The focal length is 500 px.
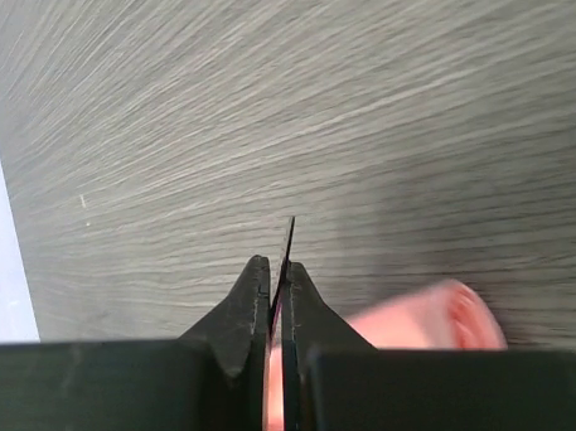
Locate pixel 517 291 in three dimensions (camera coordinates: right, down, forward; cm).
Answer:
(6.2, 2.1, 13.2)

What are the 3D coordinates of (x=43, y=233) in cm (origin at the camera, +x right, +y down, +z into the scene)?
(-23.4, 1.8, 46.9)

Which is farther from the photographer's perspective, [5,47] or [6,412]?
[5,47]

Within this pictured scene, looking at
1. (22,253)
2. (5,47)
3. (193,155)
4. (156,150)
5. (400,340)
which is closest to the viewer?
(400,340)

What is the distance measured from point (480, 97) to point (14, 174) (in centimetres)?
50.9

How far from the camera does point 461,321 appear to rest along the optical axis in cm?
13.6

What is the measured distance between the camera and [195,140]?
237mm

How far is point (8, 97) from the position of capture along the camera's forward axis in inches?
18.89

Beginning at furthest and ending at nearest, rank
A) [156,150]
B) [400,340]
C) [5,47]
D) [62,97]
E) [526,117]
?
1. [5,47]
2. [62,97]
3. [156,150]
4. [400,340]
5. [526,117]

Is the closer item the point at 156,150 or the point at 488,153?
the point at 488,153

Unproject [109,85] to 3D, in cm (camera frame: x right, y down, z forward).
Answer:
(-10.9, -7.9, 30.0)

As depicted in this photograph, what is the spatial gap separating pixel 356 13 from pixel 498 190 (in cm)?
7.1

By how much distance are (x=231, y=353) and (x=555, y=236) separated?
0.289 ft

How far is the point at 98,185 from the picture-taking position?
0.341 meters

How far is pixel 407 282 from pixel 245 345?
0.283 ft

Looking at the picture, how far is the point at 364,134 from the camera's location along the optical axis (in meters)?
0.161

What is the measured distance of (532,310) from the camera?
0.130 meters

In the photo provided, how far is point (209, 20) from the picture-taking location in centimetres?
21.3

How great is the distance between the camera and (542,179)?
0.400ft

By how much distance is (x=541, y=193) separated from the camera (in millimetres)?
123

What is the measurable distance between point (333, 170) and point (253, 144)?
0.149 feet

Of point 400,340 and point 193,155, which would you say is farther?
point 193,155

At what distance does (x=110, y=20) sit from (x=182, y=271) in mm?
151
